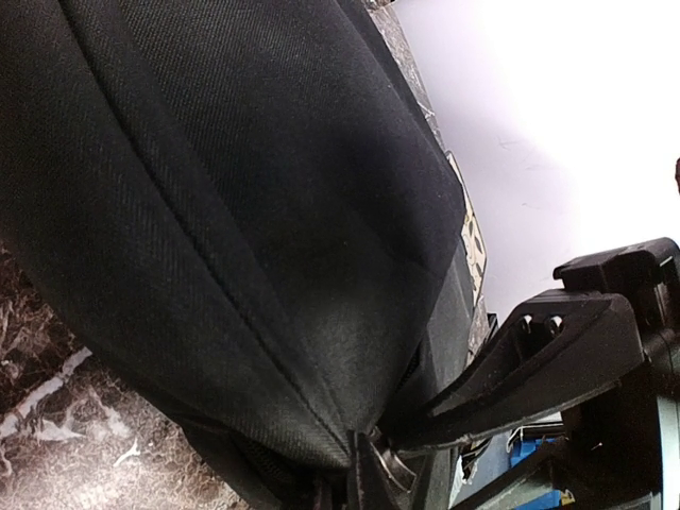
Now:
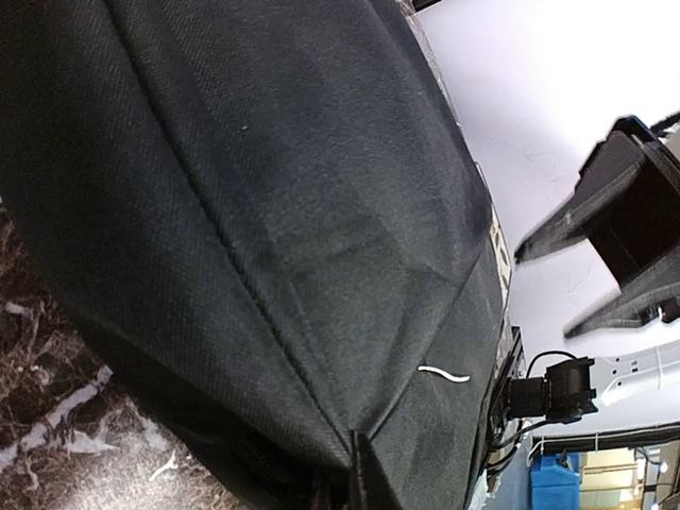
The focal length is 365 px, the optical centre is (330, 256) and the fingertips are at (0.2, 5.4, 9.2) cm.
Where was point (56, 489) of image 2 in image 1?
[28, 475]
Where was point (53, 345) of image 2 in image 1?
[21, 341]
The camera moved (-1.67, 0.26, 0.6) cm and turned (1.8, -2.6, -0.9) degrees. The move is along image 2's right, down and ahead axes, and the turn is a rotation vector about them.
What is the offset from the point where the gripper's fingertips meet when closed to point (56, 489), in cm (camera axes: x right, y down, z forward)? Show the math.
In image 1: (28, 475)
Lens distortion: too large to triangulate
Depth by eye ~ 8.7 cm
Right of the camera ~ -10.0 cm
Down from the camera ~ 8.5 cm
Offset = (right, down, depth) - fingertips = (-10.0, 8.5, 8.7) - (0.2, 5.4, 9.2) = (-10.2, 3.1, -0.5) cm
Between the fingers? no
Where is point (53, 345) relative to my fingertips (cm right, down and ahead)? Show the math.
In image 1: (21, 341)
Lens distortion: too large to triangulate
Depth by eye ~ 10.3 cm
Right of the camera ~ -10.0 cm
Down from the camera ~ 3.2 cm
Offset = (right, down, depth) - fingertips = (-10.0, 3.2, 10.3) - (0.2, 5.4, 9.2) = (-10.2, -2.2, 1.1) cm
Between the fingers? no
